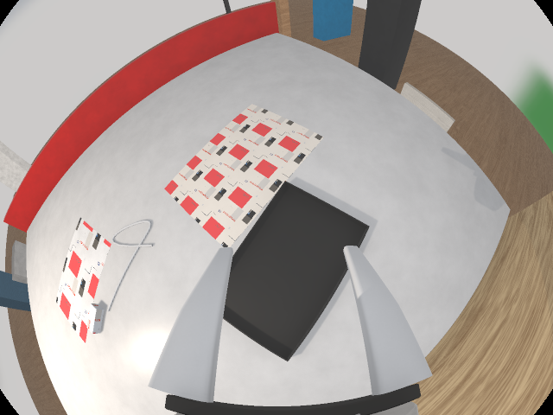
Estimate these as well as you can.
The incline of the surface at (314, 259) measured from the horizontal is 0 deg.
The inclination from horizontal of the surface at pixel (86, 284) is 0 deg.
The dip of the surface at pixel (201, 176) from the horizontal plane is 0 deg.
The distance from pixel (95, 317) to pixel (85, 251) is 191mm.
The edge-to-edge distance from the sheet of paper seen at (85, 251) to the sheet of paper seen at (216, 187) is 194mm.
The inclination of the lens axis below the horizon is 67 deg.
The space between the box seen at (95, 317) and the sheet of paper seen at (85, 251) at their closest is 23mm.
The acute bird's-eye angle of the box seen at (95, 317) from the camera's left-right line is 74 deg.
